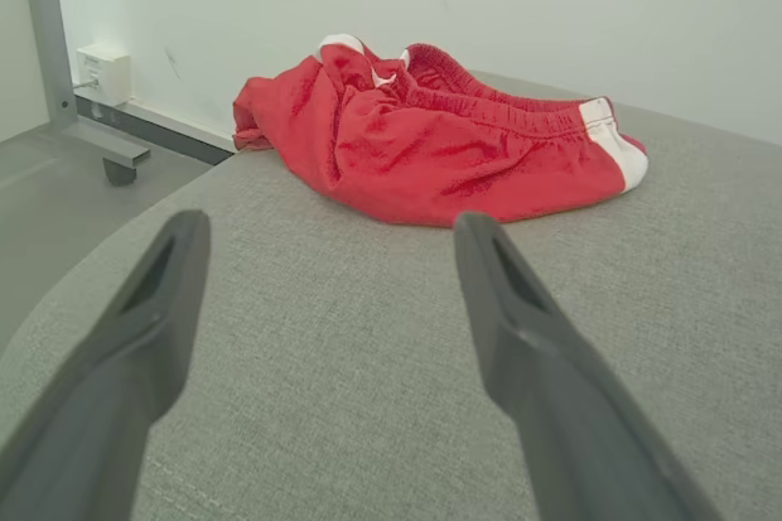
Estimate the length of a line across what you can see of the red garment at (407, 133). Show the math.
Real span ~ 25.9 cm
Edges: (245, 84), (613, 195)
Span in the image = sqrt((613 - 245)**2 + (195 - 84)**2) = 384 px
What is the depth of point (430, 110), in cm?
37.1
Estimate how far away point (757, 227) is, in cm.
33.9
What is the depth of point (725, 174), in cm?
39.3
